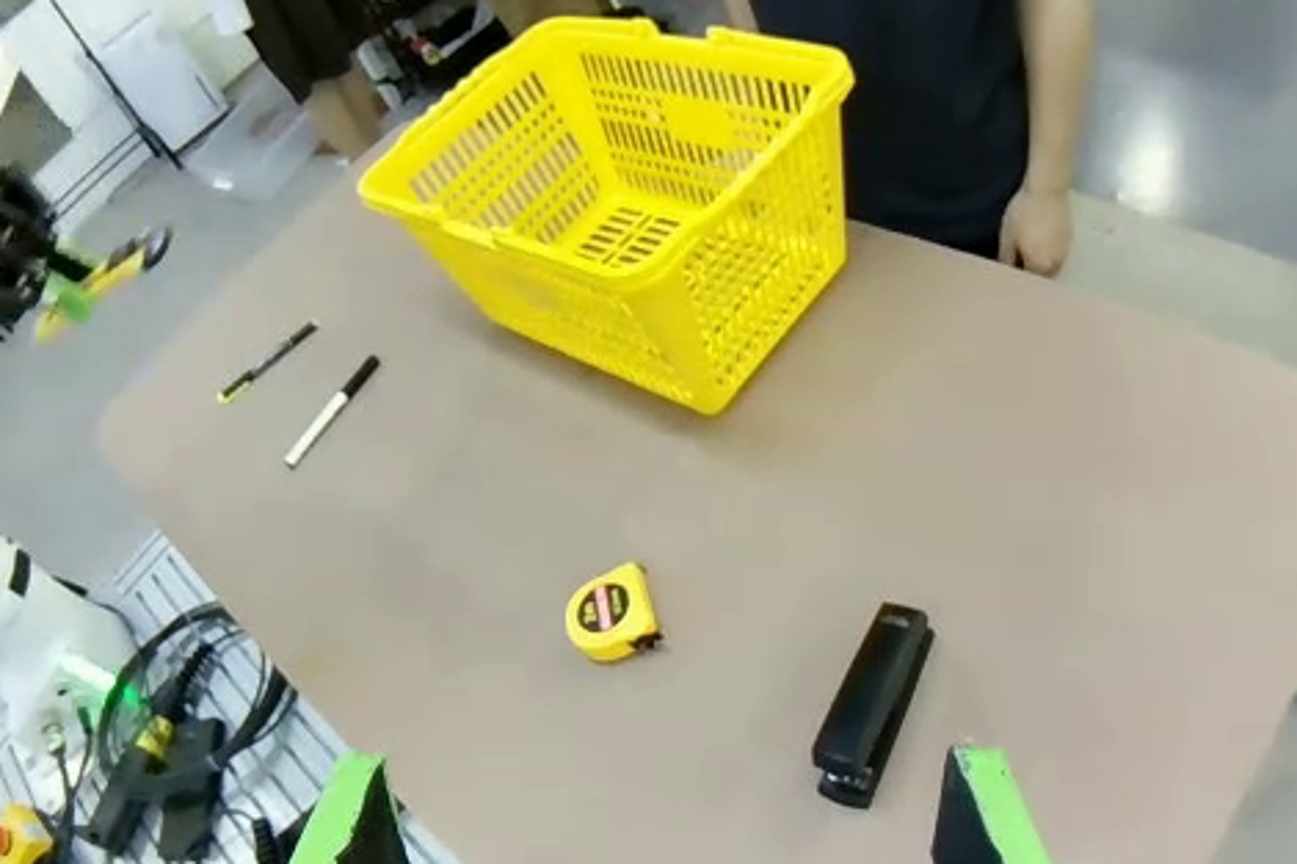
Q: Switching this landscape shot to portrait by rotating it 90 degrees to the left, is the tape measure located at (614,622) above or below the black stapler?
A: below
Q: If you trim the photo inward from its right edge, which gets cut off first, the tape measure or the black stapler?
A: the black stapler
